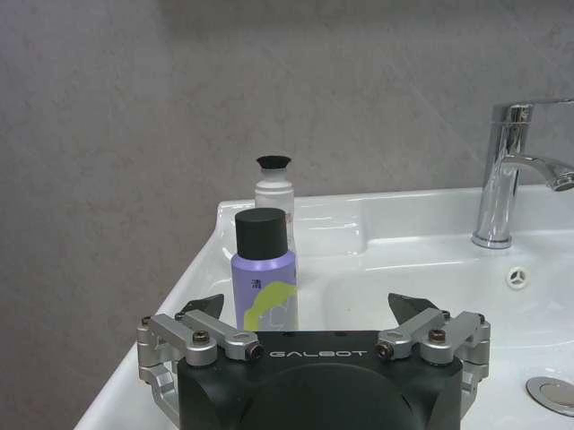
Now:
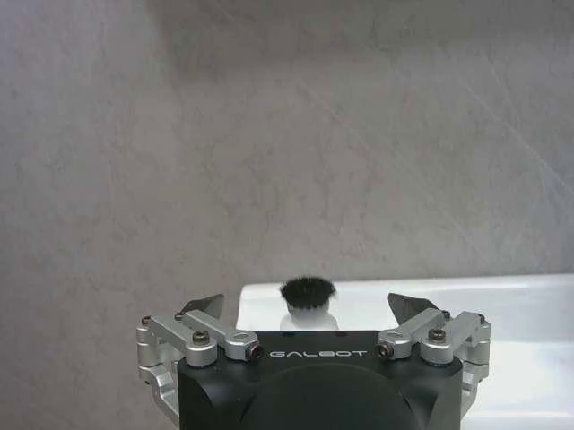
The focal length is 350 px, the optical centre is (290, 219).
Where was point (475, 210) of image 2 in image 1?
[389, 142]
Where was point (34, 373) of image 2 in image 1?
[34, 289]
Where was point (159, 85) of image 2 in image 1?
[154, 41]
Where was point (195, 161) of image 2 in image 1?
[182, 102]
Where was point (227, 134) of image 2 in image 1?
[208, 82]
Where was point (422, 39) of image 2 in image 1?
[351, 17]
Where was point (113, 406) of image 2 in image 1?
[106, 315]
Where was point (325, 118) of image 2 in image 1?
[282, 72]
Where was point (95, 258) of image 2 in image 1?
[95, 183]
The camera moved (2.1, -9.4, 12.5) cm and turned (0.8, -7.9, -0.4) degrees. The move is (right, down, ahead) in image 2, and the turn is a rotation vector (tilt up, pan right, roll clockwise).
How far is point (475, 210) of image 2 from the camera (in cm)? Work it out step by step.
Same point in image 1: (389, 142)
Lens distortion: small
Corrected for the turn = (389, 142) rotated by (-0.8, 7.9, 0.4) degrees = (444, 144)
Parallax in y = 144 - 210 = -66 px
Pixels from centre = 144 - 219 = -75 px
Depth = (focal length * move down - pixels from centre * move ahead) / parallax = (350 * (-9.4) - (-75) * 12.5) / (-66) = (-3290 - (-937.5)) / (-66) = -2352.5 / (-66) = 35.6 cm
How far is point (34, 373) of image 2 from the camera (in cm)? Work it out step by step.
Same point in image 1: (34, 289)
Lens distortion: small
Corrected for the turn = (34, 289) rotated by (-0.8, 7.9, 0.4) degrees = (101, 287)
Parallax in y = 287 - 373 = -86 px
Pixels from centre = 287 - 219 = 68 px
Depth = (focal length * move down - pixels from centre * move ahead) / parallax = (350 * (-9.4) - 68 * 12.5) / (-86) = (-3290 - 850) / (-86) = -4140 / (-86) = 48.1 cm
